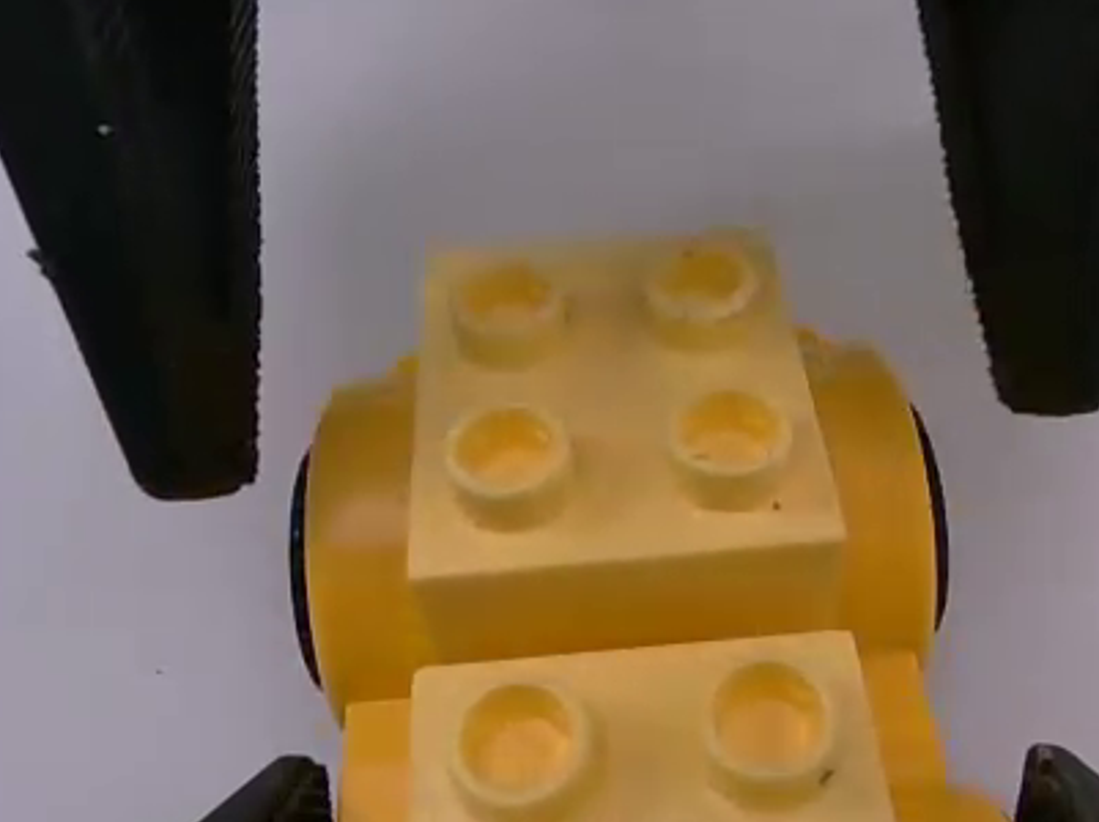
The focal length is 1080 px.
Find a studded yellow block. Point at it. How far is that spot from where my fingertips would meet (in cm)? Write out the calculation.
Where the fingertips would meet: at (671, 817), depth: about 9.5 cm
Studded yellow block: at (620, 467), depth: about 8.2 cm
Ahead = object depth - fingertip depth = 8.2 - 9.5 = -1.3 cm
Right of the fingertips: about -0.4 cm
Down from the fingertips: about -3.1 cm
Total distance = sqrt(ahead^2 + right^2 + down^2) = sqrt((-1.3)^2 + (-0.4)^2 + (-3.1)^2) = 3.4 cm
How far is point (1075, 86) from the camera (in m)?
0.079
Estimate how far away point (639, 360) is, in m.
0.088
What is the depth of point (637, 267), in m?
0.094
